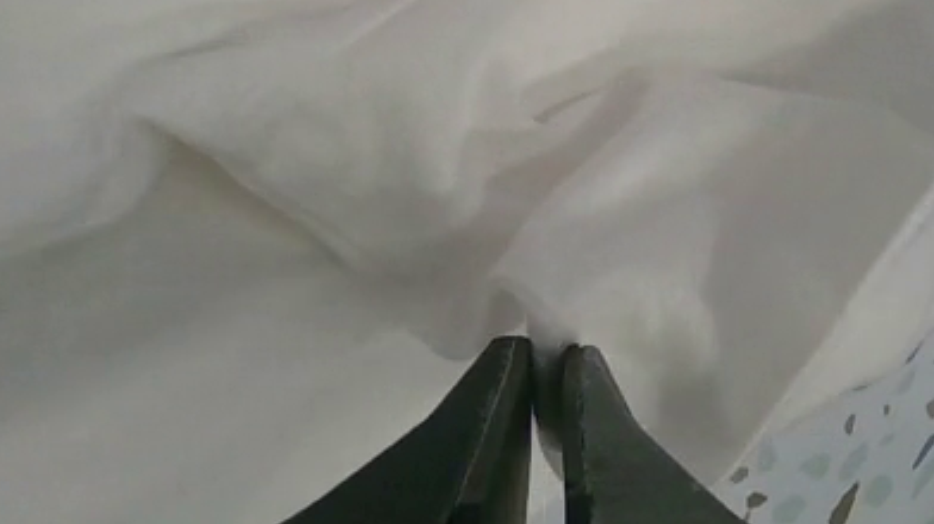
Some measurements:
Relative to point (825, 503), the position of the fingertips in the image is higher.
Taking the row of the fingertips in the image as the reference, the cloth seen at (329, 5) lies above it.
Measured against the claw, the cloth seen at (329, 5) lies left.
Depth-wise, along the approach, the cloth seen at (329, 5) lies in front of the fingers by 5.3 cm.
